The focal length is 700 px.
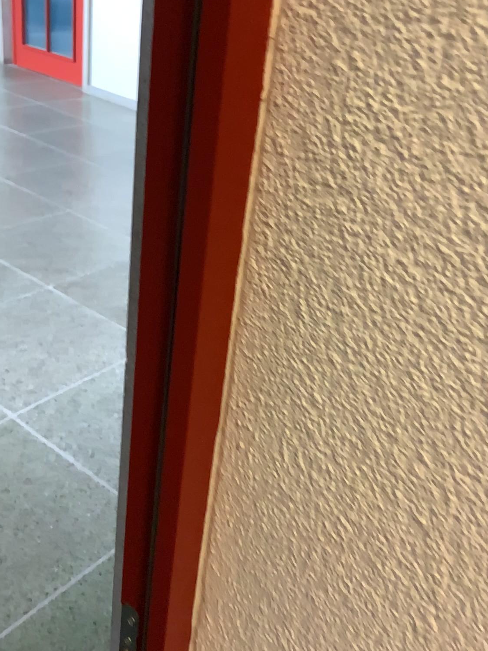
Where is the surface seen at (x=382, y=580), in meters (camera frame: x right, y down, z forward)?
(0.07, 0.13, 0.37)

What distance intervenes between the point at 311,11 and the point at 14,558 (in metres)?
1.86

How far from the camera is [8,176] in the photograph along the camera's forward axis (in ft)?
14.4

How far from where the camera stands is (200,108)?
31cm

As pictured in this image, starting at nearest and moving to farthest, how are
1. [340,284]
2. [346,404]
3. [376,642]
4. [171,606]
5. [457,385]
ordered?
[457,385]
[340,284]
[346,404]
[376,642]
[171,606]

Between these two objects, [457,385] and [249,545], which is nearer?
[457,385]

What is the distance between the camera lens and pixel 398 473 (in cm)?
34

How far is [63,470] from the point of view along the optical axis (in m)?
2.19

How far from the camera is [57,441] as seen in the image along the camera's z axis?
230cm

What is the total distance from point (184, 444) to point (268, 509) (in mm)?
63

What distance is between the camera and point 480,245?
0.28 meters

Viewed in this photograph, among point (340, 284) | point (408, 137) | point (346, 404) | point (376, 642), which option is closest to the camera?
point (408, 137)

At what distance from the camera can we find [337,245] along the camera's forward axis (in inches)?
12.8

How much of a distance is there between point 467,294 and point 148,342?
7.6 inches

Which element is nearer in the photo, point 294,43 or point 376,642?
point 294,43

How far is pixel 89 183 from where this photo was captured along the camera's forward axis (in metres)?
4.42

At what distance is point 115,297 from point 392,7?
304cm

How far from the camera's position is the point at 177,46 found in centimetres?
32

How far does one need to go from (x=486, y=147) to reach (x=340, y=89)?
0.23 ft

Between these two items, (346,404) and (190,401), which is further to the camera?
(190,401)

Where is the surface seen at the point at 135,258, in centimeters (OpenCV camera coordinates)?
(-6, -4, 41)

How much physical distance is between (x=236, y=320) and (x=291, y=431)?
0.07m

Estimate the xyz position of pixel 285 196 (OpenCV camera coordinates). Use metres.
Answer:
(0.02, -0.06, 0.33)
